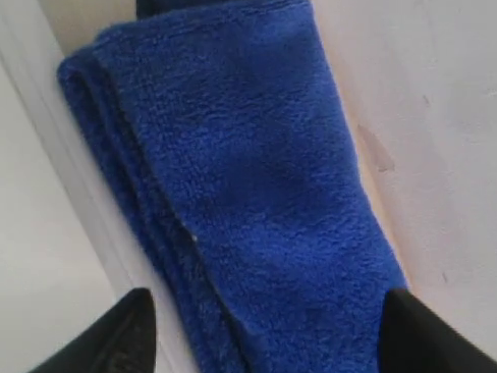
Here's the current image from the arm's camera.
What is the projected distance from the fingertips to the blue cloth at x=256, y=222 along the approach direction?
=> Approximately 1.8 centimeters.
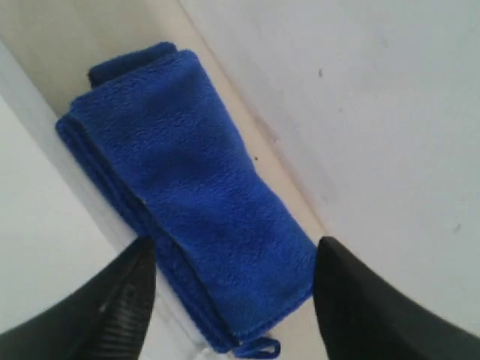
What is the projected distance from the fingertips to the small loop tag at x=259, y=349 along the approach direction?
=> Approximately 6.1 centimeters.
